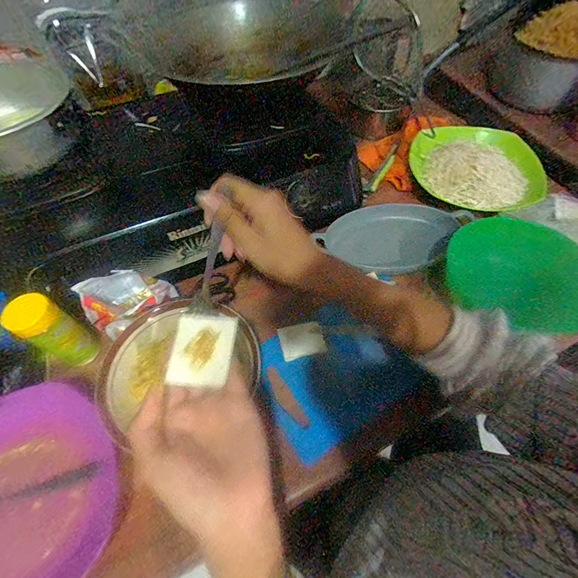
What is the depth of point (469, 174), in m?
0.539
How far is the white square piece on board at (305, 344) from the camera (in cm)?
40.7
